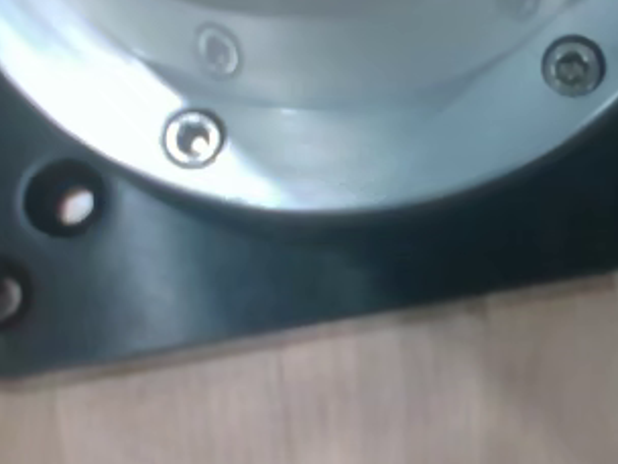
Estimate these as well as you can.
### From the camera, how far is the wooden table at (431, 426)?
17.7 centimetres

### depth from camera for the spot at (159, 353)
18.1 centimetres

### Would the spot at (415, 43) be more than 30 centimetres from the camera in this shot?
no

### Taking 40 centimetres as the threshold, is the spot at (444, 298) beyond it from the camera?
no

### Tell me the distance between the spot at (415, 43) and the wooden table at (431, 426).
5.5 centimetres

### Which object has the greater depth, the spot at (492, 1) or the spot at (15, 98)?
the spot at (15, 98)

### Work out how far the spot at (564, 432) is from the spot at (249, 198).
5.5 centimetres

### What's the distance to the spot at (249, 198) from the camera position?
17.2 centimetres

